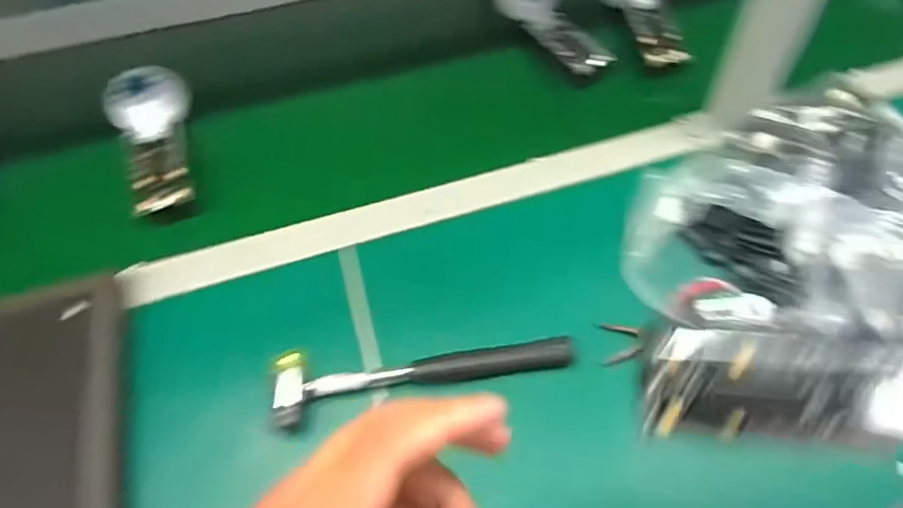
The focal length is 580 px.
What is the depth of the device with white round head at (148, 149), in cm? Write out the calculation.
Edge pixels: (136, 67), (178, 210)
True size ~ 14.6 cm
Size in pixels = sqrt((178 - 136)**2 + (210 - 67)**2) = 149 px
Depth = focal length * true size / size in pixels = 580 * 14.6 / 149 = 56.8 cm
